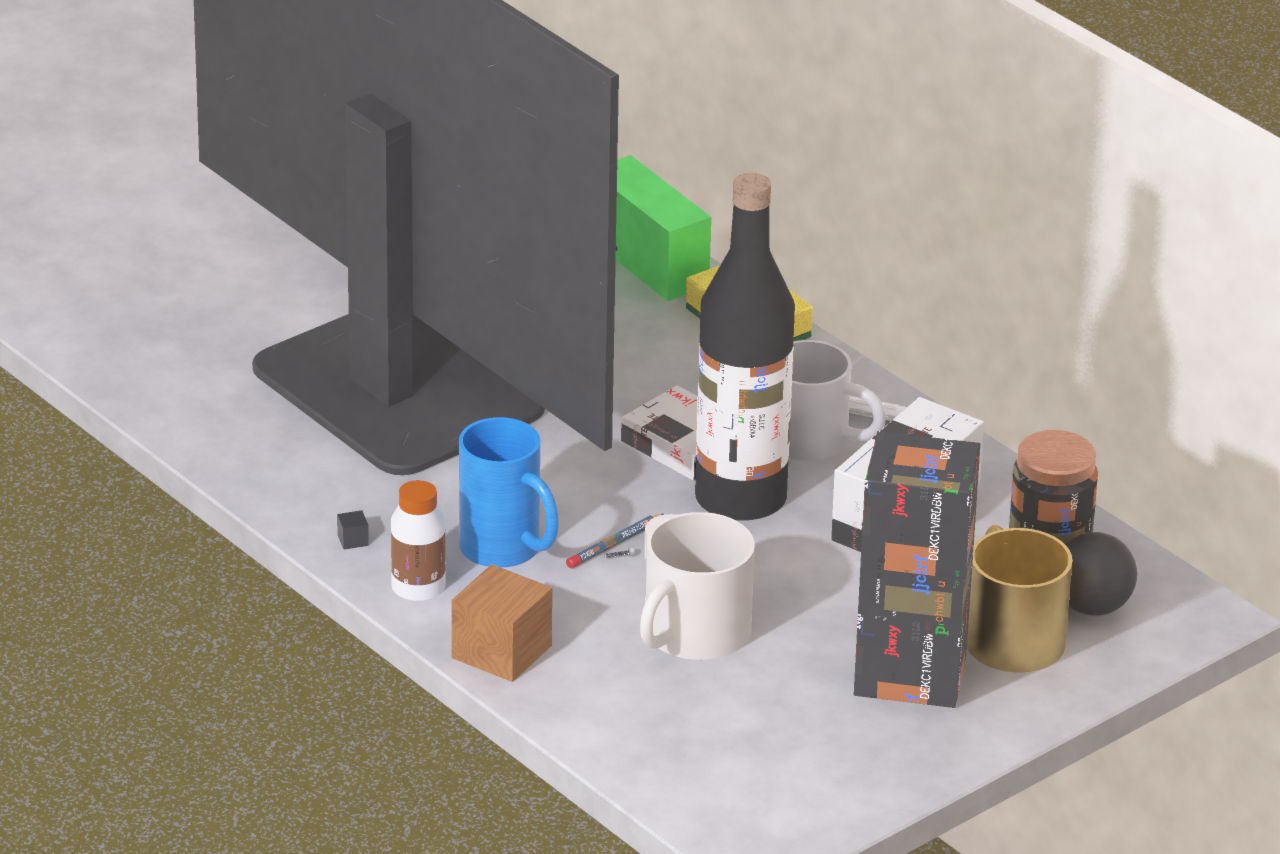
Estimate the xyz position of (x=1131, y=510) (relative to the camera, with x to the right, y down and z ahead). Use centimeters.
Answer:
(45.6, 7.8, 479.3)

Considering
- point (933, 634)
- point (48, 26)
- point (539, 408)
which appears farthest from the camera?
point (48, 26)

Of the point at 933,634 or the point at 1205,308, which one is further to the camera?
the point at 1205,308

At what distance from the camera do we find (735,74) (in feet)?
16.508

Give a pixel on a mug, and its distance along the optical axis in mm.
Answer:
(825, 402), 4266 mm

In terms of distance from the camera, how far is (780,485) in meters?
4.224

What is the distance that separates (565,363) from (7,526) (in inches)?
64.69

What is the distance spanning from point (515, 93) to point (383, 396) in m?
0.382

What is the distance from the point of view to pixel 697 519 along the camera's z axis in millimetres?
4089

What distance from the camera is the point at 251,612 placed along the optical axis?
5.526m

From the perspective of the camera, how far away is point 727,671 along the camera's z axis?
4054 millimetres

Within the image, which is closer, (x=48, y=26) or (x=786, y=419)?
(x=786, y=419)

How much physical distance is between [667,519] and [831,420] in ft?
0.836

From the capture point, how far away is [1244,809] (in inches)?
189.87

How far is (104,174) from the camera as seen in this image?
4.651 meters

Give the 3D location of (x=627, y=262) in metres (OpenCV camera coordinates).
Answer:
(-0.011, -0.144, 4.531)

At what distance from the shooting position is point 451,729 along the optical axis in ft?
17.597

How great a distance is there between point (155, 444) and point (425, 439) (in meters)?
0.225
